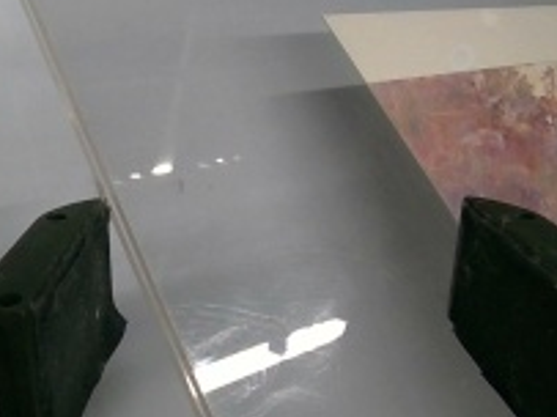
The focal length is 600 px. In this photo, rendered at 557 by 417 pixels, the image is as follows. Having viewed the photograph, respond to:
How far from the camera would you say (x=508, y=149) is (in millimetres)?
144

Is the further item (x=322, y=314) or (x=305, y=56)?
(x=305, y=56)

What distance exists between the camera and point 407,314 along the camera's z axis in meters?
0.156

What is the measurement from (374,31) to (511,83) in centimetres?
4.1

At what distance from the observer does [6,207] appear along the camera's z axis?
11.7 centimetres

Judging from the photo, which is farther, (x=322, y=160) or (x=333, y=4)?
(x=333, y=4)

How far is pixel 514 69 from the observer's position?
166mm

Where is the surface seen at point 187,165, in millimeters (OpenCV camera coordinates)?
(-22, -10, 141)

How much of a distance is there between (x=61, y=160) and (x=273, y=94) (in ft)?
0.200

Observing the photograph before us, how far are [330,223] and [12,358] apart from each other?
0.101 meters

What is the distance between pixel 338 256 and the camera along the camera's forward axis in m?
0.152

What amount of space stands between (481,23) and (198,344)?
119 millimetres

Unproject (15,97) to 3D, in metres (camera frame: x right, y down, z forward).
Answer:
(-0.057, -0.024, 0.127)

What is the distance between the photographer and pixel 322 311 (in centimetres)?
14.4

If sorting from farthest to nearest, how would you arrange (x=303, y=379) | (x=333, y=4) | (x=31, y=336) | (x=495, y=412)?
(x=333, y=4), (x=495, y=412), (x=303, y=379), (x=31, y=336)

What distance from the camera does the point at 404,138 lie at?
131 mm

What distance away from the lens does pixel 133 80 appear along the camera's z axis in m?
0.143

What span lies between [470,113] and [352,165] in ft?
0.113

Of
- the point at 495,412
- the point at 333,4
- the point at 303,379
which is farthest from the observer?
the point at 333,4

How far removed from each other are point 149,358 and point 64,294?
1.91 inches

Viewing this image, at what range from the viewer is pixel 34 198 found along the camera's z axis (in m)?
0.121

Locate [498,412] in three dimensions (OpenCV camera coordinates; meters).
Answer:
(0.057, 0.054, 0.156)

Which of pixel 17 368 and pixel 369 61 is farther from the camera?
pixel 369 61
